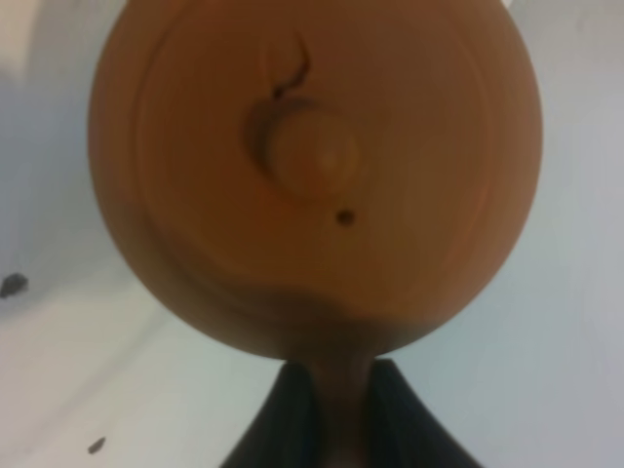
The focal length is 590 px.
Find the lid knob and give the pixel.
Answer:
(314, 156)

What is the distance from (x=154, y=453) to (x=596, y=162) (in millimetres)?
315

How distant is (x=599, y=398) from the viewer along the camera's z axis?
0.43 m

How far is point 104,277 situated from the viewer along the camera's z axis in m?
0.22

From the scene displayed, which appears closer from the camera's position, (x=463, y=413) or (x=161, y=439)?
(x=161, y=439)

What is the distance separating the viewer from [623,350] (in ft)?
1.37

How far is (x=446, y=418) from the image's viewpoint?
1.335ft

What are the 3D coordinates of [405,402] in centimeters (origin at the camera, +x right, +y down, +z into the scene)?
(1.6, 2.7, 9.6)

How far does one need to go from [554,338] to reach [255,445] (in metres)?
0.37

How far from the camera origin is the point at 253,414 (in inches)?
16.93

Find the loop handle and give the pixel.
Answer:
[340,379]

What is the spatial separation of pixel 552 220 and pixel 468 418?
0.484ft

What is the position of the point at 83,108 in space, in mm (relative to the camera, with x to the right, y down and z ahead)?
(-66, -38, 173)

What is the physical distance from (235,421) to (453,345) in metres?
0.16

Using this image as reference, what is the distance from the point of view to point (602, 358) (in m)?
0.42

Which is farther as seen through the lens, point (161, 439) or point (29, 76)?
point (161, 439)

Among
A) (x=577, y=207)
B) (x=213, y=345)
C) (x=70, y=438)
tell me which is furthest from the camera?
(x=577, y=207)

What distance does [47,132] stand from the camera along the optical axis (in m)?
0.17

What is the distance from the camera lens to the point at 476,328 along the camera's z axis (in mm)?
392
